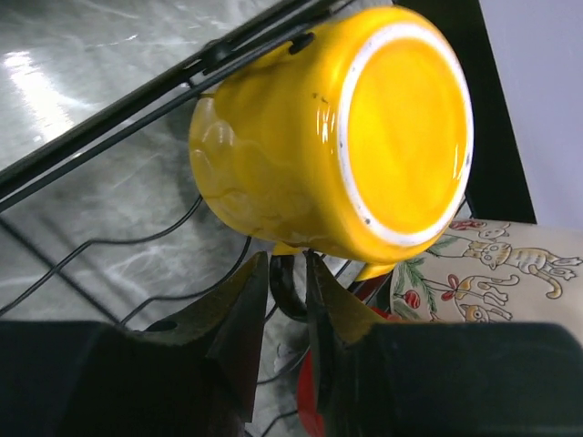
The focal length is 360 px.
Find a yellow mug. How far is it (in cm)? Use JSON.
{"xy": [331, 147], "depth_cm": 9.4}
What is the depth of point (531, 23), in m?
0.262
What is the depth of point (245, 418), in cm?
10.5
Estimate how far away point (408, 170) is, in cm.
11.5
